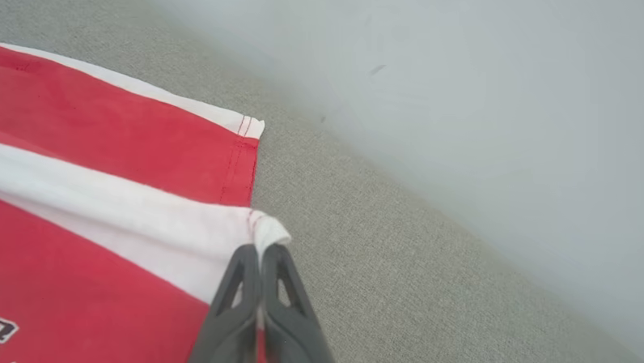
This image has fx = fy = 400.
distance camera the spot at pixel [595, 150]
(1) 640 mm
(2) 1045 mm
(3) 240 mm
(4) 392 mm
4
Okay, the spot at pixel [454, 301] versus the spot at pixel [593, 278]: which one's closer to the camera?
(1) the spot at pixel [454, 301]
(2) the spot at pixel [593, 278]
1
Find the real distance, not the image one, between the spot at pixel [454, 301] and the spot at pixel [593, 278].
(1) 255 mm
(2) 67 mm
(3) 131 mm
1
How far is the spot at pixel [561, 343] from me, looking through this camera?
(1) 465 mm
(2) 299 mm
2
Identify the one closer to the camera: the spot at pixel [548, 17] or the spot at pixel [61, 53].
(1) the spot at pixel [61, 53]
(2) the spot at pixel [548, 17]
1
